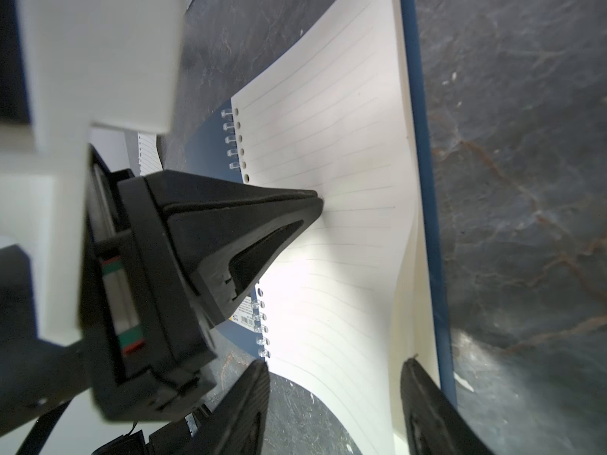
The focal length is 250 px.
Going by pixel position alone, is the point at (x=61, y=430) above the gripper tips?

No.

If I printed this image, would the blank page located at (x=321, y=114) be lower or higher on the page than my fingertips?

Higher.

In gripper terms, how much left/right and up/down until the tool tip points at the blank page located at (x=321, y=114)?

Left: 0.9 cm and up: 7.6 cm.

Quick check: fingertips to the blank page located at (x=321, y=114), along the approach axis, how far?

~9.2 cm.

